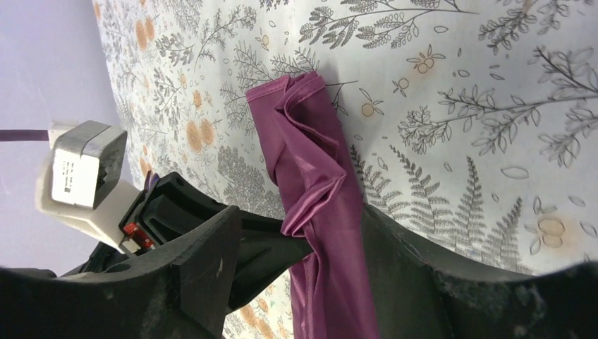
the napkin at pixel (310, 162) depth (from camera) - 7.4 in
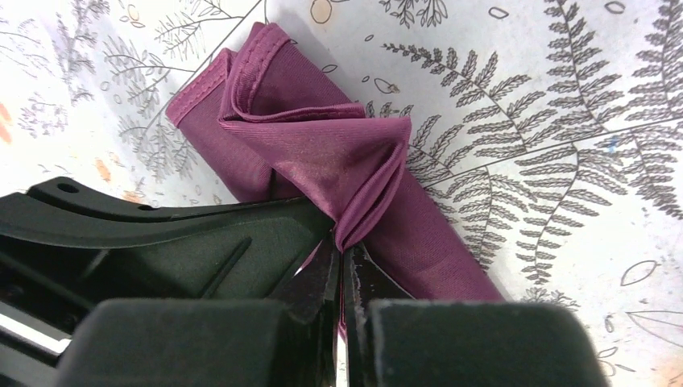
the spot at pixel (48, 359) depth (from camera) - 4.5 in
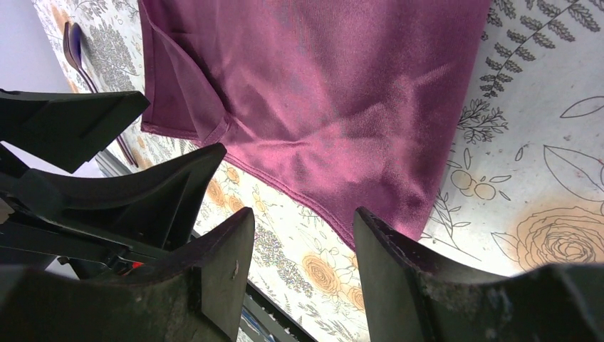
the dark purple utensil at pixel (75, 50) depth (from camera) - 15.7 in
